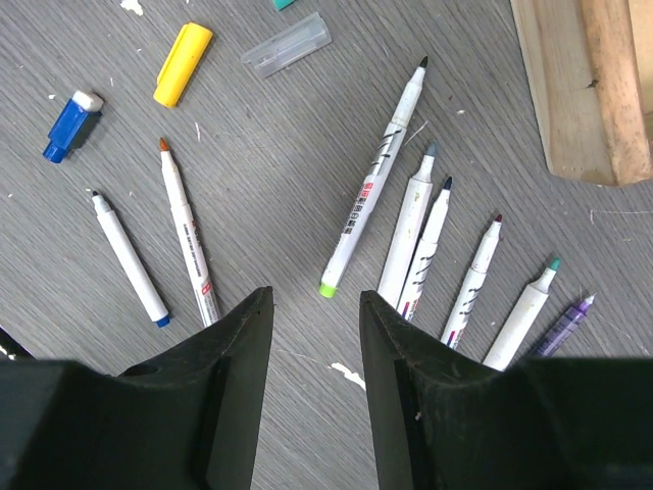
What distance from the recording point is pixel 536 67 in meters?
0.19

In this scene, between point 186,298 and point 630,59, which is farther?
point 186,298

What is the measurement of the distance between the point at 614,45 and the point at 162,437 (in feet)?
0.62

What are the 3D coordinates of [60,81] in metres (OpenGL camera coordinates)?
(-0.133, 0.086, -0.203)

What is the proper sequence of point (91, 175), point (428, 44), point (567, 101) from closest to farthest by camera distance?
point (567, 101), point (428, 44), point (91, 175)

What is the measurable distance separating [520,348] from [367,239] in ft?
0.39

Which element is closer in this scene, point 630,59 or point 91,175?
point 630,59

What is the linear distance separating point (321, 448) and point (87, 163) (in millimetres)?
227

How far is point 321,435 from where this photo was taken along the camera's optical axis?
0.27 metres

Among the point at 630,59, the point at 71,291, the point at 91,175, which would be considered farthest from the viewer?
the point at 71,291

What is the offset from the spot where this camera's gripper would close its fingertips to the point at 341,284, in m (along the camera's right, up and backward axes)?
(0.014, -0.002, -0.085)

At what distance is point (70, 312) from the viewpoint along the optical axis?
241 mm

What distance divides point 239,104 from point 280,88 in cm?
2.3

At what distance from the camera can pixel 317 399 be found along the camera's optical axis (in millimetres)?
257

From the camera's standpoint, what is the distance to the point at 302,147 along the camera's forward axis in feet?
0.69

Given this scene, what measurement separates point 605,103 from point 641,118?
0.01 m

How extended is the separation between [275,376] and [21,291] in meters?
0.16

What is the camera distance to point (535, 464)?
0.03m

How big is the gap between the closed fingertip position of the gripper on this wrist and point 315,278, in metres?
0.08

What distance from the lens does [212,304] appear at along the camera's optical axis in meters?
0.23

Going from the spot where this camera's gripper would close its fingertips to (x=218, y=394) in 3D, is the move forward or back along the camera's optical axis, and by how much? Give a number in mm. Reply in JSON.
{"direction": "back", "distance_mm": 78}

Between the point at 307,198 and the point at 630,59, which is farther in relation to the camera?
the point at 307,198

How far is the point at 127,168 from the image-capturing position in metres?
0.21

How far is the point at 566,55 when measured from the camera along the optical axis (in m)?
0.16

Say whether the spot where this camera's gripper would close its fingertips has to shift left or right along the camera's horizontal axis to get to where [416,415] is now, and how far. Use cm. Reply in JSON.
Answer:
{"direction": "right", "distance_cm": 1.7}

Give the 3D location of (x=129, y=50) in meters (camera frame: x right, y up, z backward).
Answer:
(-0.096, 0.099, -0.198)

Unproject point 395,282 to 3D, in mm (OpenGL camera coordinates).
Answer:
(41, -18, -224)
